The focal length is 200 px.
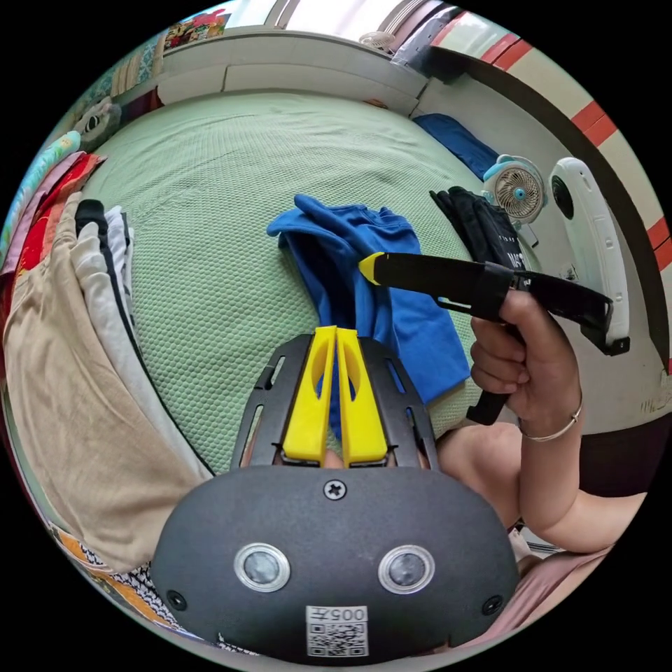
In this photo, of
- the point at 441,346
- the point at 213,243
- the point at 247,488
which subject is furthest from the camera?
the point at 441,346

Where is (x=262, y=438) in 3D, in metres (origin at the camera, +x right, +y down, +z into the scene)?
(-0.028, 0.035, 0.064)

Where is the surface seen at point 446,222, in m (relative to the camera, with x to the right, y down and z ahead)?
(0.243, -0.270, 0.356)

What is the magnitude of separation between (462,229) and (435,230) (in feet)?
0.269

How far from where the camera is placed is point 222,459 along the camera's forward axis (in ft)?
0.533

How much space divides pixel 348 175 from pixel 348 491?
1.459 feet

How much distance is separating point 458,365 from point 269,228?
1.049 ft

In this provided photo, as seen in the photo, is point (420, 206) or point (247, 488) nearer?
point (247, 488)

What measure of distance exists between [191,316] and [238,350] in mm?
65

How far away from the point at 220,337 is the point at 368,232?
237 millimetres

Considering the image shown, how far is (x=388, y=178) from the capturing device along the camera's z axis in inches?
13.59

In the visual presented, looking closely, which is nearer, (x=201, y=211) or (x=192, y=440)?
(x=192, y=440)

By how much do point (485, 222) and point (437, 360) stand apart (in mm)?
340

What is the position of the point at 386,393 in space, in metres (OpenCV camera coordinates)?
(0.021, 0.022, 0.082)

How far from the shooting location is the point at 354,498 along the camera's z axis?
4.5 cm

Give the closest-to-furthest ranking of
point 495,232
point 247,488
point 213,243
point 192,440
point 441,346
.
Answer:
point 247,488, point 192,440, point 213,243, point 441,346, point 495,232

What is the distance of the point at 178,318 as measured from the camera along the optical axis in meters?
0.168

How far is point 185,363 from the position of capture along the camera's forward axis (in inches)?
6.50

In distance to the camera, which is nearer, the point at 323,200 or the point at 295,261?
the point at 295,261

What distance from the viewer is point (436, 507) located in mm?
40

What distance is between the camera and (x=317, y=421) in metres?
0.071

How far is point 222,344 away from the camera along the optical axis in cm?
18.3

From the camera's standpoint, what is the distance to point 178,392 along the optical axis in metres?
0.159
